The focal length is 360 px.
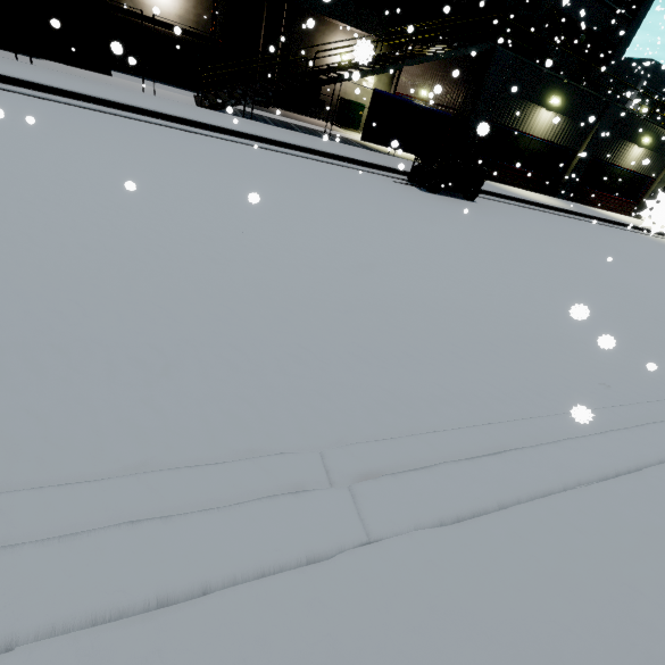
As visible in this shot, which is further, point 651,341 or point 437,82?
point 437,82

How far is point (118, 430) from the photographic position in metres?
2.40

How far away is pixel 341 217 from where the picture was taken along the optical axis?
7.33 meters

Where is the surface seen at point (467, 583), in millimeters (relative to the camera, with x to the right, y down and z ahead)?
(699, 1293, 1885)

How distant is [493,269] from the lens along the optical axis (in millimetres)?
7174

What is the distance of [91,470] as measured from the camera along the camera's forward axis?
2160mm

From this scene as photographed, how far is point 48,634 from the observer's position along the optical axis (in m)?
1.37

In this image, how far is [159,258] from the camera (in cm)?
423

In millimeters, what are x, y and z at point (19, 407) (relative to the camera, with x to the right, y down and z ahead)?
(-1945, 464, 2347)

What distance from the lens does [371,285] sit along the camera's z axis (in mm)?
5095

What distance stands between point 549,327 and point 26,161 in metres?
8.28

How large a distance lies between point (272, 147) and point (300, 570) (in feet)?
38.1

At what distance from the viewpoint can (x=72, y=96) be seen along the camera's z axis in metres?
9.17

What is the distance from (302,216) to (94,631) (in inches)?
248

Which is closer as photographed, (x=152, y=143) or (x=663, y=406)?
(x=663, y=406)

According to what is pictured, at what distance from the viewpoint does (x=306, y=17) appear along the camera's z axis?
18.4 m

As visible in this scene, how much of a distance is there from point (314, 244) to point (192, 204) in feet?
6.73

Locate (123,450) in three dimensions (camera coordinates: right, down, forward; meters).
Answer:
(-1.28, 0.72, 2.29)

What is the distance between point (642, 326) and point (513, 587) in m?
7.06

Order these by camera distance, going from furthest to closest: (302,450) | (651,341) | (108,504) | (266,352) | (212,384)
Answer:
1. (651,341)
2. (266,352)
3. (212,384)
4. (302,450)
5. (108,504)

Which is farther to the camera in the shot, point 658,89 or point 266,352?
point 658,89

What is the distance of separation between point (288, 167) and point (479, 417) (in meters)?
8.63

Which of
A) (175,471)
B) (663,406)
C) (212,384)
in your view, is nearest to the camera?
(175,471)
